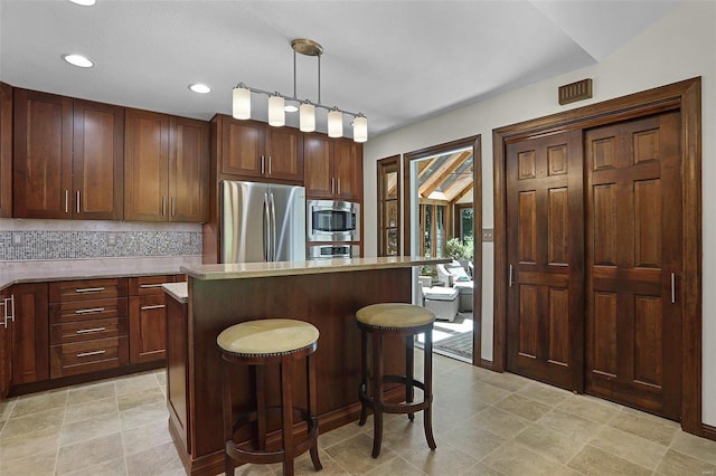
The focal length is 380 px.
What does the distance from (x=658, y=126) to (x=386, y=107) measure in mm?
2145

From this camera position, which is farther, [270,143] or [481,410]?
[270,143]

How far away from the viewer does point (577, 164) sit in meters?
2.87

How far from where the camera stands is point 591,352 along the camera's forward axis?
2844 mm

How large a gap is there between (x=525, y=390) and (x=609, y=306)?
0.89m

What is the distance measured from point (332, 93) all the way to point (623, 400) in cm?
327

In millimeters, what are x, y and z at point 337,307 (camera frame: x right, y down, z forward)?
(-132, 446, 2406)

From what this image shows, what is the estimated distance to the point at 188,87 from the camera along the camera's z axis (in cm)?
311

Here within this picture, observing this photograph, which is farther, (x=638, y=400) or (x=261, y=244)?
(x=261, y=244)

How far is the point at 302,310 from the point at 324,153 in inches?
105

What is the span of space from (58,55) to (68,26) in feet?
1.58

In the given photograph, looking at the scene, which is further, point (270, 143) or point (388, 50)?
point (270, 143)

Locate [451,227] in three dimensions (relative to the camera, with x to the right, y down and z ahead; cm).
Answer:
(250, -28, 1007)

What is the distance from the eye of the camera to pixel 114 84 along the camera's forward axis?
3.04m

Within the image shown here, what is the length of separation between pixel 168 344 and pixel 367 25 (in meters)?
2.26

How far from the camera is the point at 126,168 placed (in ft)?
11.7

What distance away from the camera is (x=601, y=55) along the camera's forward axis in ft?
8.60

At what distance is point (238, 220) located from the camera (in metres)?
3.79

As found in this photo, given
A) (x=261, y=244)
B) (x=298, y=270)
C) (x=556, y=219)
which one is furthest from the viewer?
(x=261, y=244)

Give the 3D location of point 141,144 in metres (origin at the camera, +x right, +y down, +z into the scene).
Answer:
(-2.08, -0.90, 3.62)

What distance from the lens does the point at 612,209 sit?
8.95 feet

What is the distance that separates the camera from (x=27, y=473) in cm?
191

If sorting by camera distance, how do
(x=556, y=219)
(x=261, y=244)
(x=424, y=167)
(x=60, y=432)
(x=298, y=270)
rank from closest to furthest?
(x=298, y=270) → (x=60, y=432) → (x=556, y=219) → (x=261, y=244) → (x=424, y=167)
